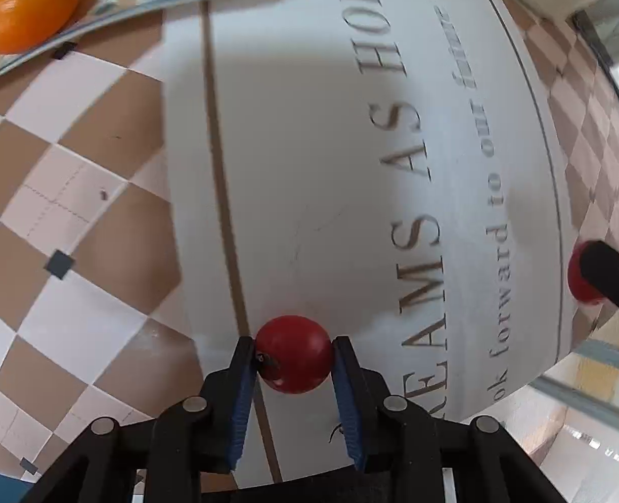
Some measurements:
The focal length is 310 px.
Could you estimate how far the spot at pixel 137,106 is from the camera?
around 119 millimeters

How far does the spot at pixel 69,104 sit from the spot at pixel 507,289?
around 274 millimeters

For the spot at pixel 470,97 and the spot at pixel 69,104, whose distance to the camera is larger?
the spot at pixel 470,97

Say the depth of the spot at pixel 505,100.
around 165 millimeters

